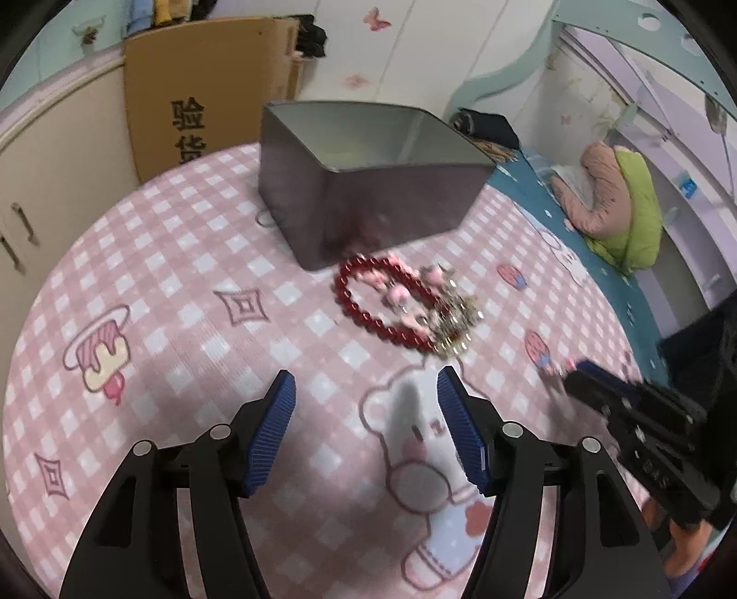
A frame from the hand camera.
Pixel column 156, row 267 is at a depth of 13.5 centimeters.
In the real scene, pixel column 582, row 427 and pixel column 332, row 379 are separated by 18.9 centimeters, point to point.
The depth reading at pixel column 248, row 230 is 16.7 centimeters.
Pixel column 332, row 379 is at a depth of 13.2 centimeters.
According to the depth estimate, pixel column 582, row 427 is 15.2 centimeters from the camera.
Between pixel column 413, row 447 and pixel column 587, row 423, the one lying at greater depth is pixel column 587, row 423.
